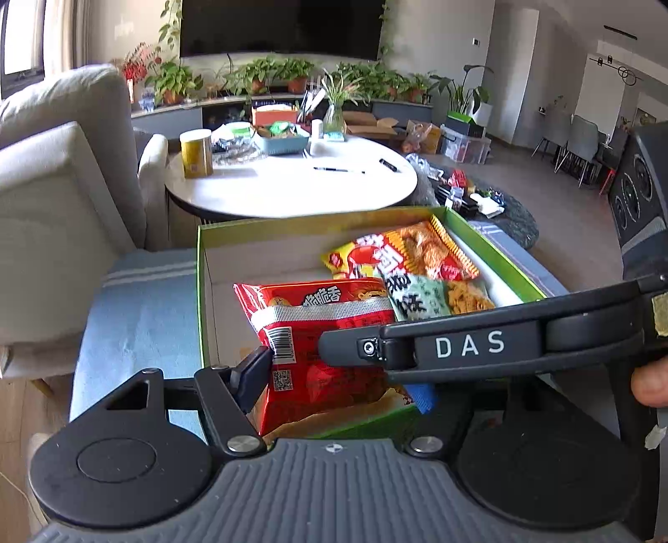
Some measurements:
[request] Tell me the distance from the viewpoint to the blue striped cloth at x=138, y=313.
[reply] 26 centimetres.
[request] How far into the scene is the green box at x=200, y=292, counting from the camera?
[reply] 20 centimetres.
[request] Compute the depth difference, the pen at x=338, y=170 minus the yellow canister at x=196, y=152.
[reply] 13 centimetres.
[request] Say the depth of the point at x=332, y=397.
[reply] 16 centimetres.
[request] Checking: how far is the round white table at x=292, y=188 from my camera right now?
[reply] 72 centimetres.
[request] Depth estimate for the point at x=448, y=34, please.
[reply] 221 centimetres.
